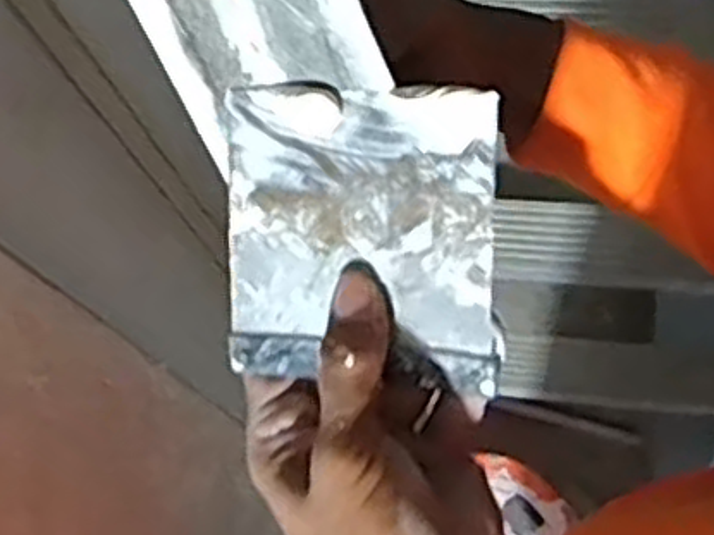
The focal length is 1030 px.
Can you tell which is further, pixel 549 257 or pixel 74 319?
pixel 549 257

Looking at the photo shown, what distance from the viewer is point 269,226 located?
1.234 feet

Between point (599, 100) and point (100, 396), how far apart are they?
35.1 centimetres

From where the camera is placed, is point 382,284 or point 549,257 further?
point 549,257

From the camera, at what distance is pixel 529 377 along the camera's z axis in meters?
1.308

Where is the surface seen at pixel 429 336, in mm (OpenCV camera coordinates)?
(26, 24, 368)

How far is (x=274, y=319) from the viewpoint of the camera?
0.385 metres

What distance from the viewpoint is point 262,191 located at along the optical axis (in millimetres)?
374

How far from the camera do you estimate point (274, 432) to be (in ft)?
1.253

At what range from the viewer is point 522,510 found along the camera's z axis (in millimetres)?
1416

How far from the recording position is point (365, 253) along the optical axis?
36.7 cm

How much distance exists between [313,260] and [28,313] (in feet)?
0.700

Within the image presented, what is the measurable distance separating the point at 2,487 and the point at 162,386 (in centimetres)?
21.3

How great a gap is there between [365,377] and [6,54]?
1.265 feet

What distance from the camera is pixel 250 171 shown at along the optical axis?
1.228 ft

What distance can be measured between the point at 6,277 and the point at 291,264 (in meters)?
0.191

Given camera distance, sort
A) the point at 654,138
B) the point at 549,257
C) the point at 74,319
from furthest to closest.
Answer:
1. the point at 549,257
2. the point at 74,319
3. the point at 654,138

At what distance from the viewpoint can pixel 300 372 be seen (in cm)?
38.6

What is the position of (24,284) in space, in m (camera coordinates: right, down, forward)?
(-0.166, 0.009, 0.519)

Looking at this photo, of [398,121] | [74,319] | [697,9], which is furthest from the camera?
[697,9]

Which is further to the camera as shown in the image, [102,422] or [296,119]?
[102,422]

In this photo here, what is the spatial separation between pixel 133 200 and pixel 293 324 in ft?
1.449

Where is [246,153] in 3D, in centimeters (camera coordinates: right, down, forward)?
(-4.0, -4.1, 37.3)
